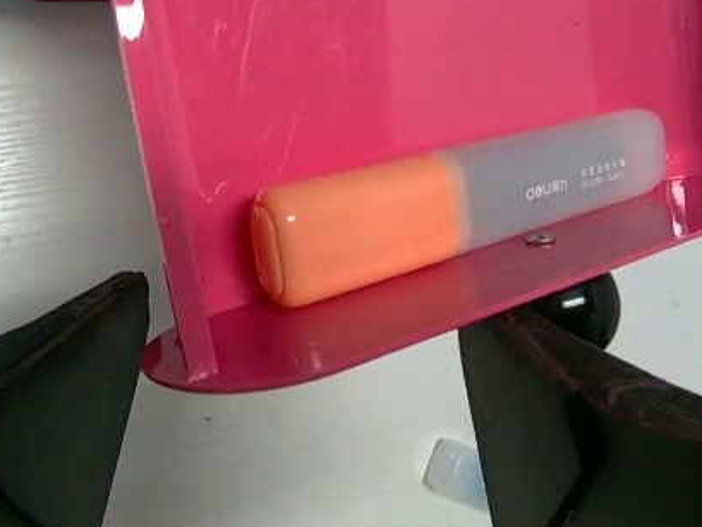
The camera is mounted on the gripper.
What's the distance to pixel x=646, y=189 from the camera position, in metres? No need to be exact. 0.18 metres.
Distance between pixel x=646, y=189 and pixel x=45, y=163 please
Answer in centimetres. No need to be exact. 19 centimetres.
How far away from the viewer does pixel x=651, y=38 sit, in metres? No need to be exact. 0.19 metres.
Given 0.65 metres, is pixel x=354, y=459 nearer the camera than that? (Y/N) Y.
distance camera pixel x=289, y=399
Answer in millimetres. 279 millimetres.
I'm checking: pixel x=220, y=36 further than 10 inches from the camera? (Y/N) N.
